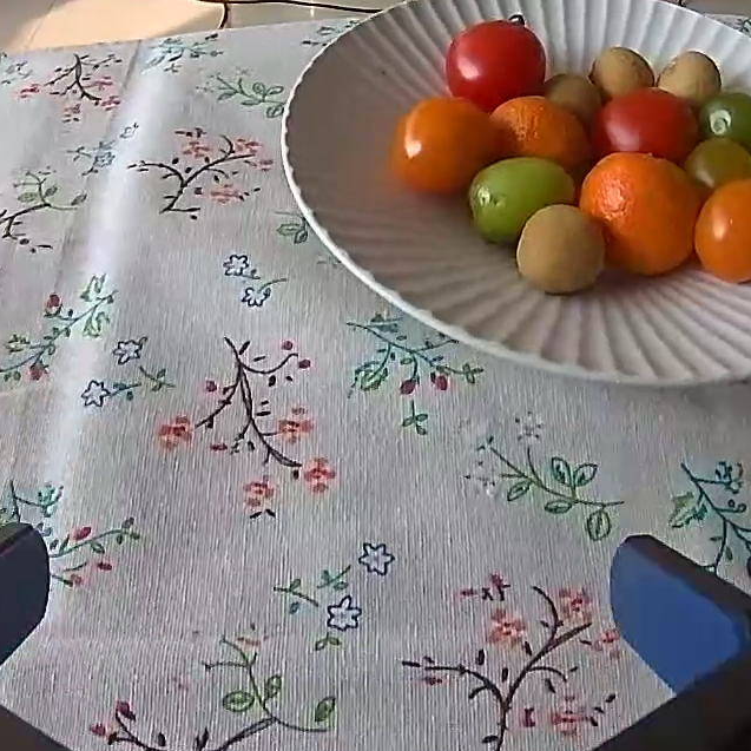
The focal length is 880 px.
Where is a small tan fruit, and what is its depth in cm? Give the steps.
Position in the image: (562, 244)
Endpoints: (560, 204), (560, 294)
Size in pixels = 294 - 204 = 90 px
Real size ≈ 2.6 cm
Depth = focal length * real size / size in pixels = 880 * 2.6 / 90 = 25.4 cm
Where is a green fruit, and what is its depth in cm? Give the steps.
Position in the image: (509, 190)
Endpoints: (474, 224), (558, 164)
Size in pixels = sqrt((558 - 474)^2 + (224 - 164)^2) = 103 px
Real size ≈ 3.3 cm
Depth = focal length * real size / size in pixels = 880 * 3.3 / 103 = 28.2 cm
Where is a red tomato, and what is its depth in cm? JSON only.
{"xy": [496, 63], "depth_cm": 29.5}
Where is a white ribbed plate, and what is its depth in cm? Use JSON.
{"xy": [686, 329], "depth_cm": 23.6}
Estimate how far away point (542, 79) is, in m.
0.304
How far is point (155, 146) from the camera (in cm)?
33.5
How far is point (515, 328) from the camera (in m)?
0.232
